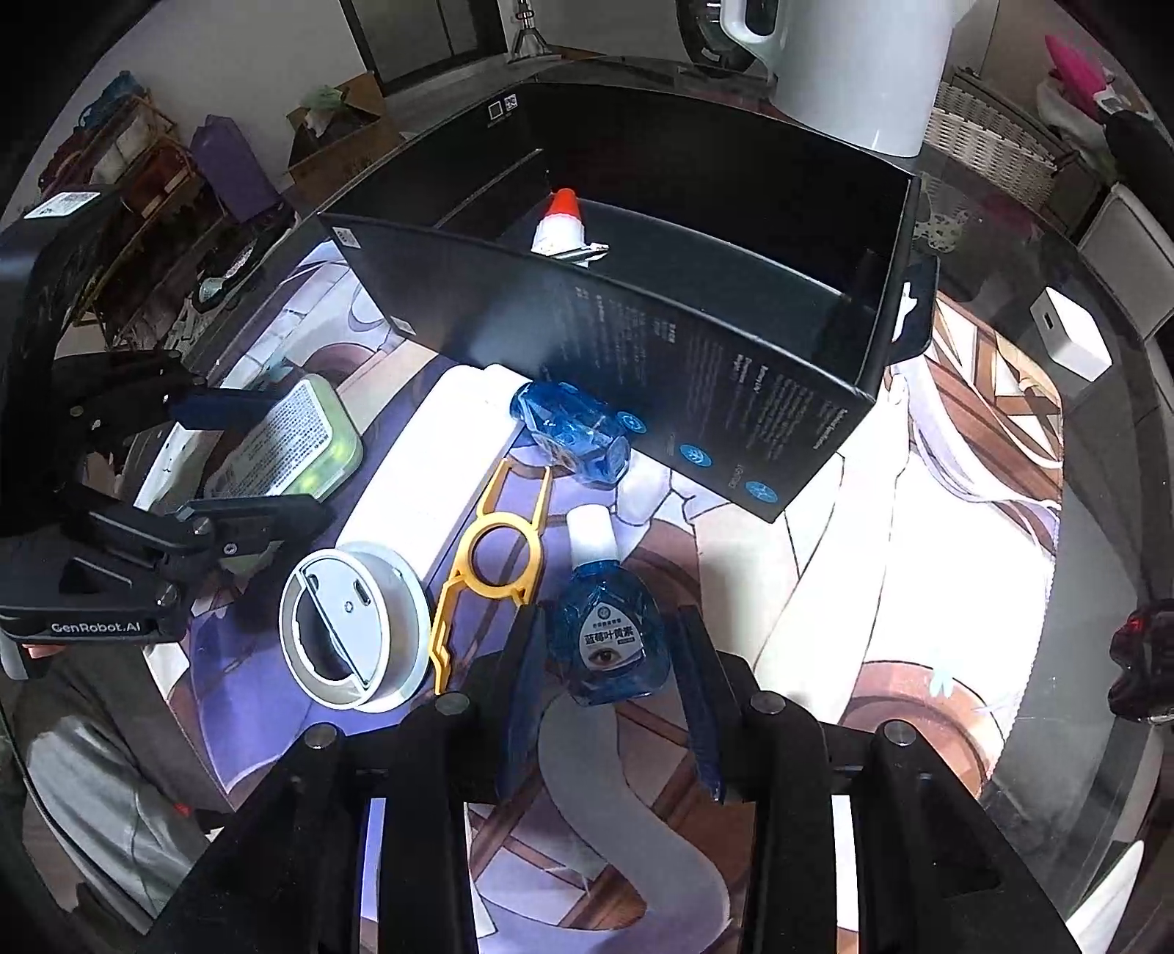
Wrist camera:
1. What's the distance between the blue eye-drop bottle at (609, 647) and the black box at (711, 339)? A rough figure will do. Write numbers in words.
Seventy-six millimetres
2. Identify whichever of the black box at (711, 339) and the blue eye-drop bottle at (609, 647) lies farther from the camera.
The blue eye-drop bottle
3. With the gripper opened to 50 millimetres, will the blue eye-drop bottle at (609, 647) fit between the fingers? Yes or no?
Yes
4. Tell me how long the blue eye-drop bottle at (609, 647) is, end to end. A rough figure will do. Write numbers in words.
Fifty-five millimetres
